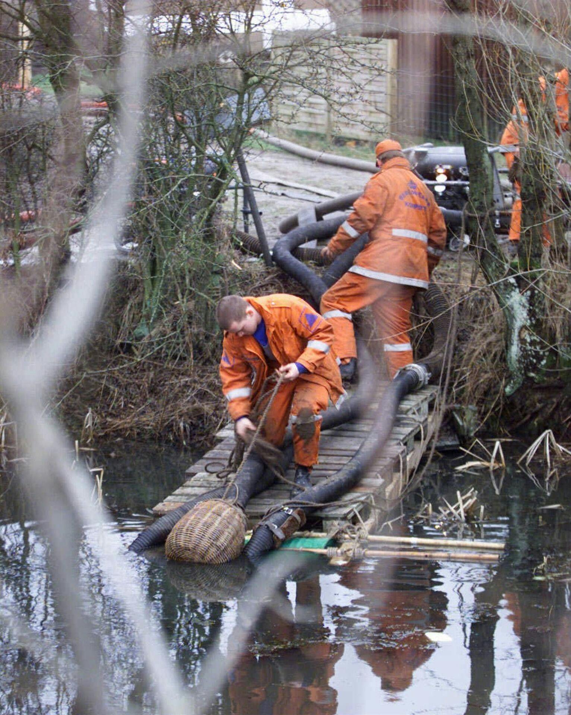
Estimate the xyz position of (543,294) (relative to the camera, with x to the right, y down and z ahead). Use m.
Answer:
(1.94, -0.47, 14.93)

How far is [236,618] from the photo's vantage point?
32.6ft

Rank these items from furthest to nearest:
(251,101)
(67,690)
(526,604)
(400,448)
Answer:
(251,101)
(400,448)
(526,604)
(67,690)

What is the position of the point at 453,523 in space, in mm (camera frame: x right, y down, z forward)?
(1082, 1068, 12773)

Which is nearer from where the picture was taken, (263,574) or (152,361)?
(263,574)

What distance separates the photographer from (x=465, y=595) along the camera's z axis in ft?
33.9

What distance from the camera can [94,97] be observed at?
54.1 feet

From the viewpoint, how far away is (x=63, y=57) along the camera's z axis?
52.2ft

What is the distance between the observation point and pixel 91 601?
33.9 ft

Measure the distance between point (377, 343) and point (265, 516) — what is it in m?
5.28

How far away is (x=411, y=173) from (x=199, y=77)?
1.89 meters

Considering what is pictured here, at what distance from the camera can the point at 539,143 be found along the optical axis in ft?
42.3

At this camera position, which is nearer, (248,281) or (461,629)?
(461,629)

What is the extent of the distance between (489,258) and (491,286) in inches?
9.1

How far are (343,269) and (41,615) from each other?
7598 millimetres

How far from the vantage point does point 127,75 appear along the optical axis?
15.8m

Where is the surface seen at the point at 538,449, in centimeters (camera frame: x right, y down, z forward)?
(200, 73, 1574)

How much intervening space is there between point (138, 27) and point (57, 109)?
3.94 ft

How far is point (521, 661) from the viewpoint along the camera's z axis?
883 centimetres

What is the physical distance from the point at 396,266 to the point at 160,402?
2711 millimetres

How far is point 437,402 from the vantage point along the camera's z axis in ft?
50.8

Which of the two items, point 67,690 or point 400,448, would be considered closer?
point 67,690

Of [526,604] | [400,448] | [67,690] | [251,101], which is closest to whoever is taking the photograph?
[67,690]
